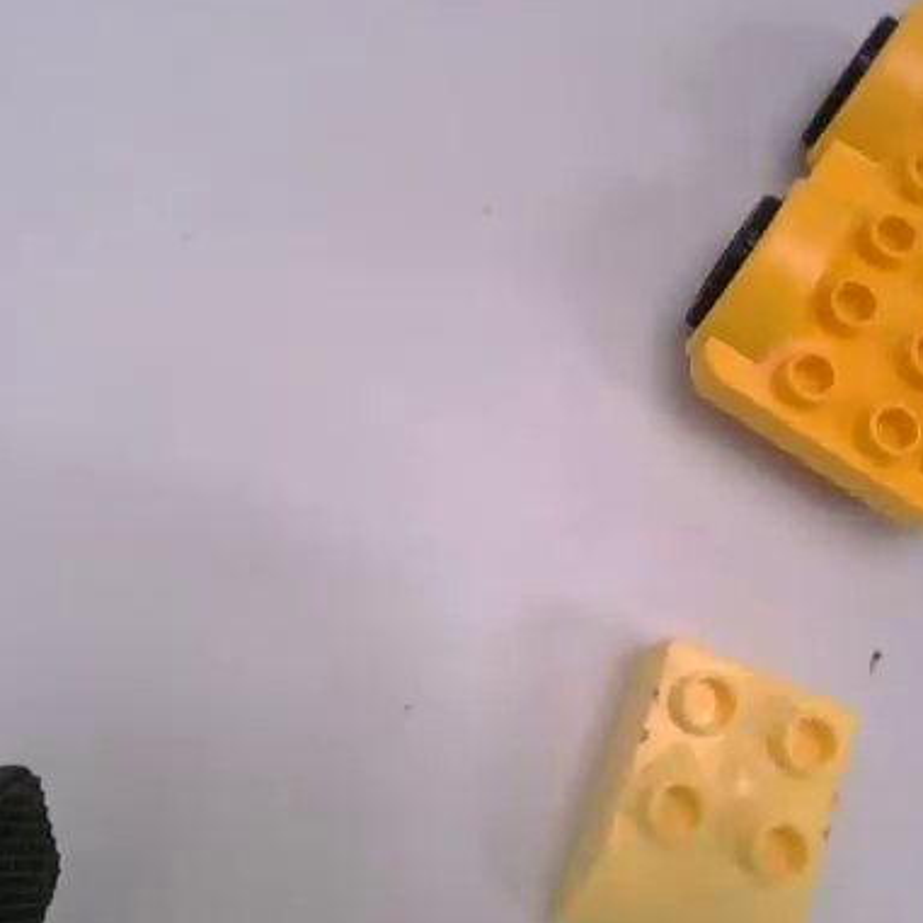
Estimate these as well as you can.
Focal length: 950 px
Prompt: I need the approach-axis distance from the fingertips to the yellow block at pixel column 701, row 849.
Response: about 1.1 inches

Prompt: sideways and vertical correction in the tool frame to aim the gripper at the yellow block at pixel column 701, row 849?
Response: right 1.1 inches, then down 1.4 inches

